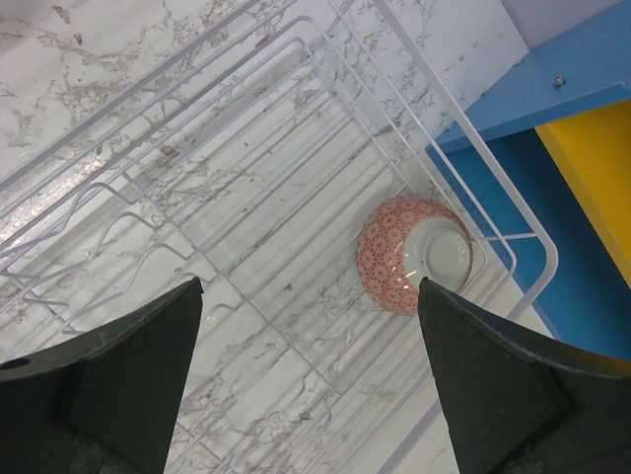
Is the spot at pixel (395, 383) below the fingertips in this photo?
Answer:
Yes.
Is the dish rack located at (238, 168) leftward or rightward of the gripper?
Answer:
left
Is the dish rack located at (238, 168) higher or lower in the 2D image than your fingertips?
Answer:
Higher.
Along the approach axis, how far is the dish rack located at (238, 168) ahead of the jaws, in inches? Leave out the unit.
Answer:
8
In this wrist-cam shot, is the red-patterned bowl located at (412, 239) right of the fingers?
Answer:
Yes.
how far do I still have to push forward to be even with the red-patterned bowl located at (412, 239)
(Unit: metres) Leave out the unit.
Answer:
0.13
